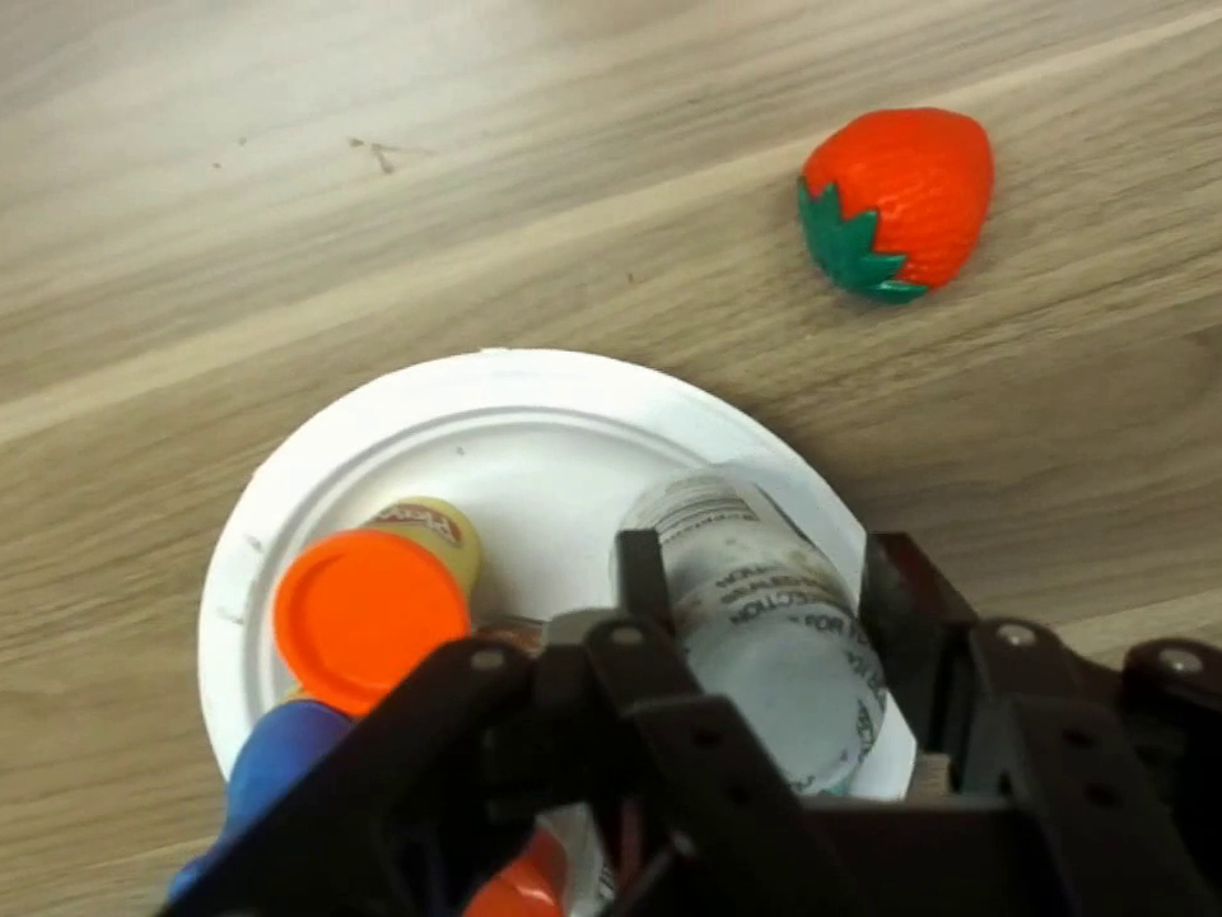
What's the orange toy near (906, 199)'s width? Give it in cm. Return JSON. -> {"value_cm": 4.4}
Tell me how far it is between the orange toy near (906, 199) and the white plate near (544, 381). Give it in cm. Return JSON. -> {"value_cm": 10.2}
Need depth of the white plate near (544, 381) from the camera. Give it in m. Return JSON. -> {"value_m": 0.254}
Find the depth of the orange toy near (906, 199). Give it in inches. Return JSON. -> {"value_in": 8.4}
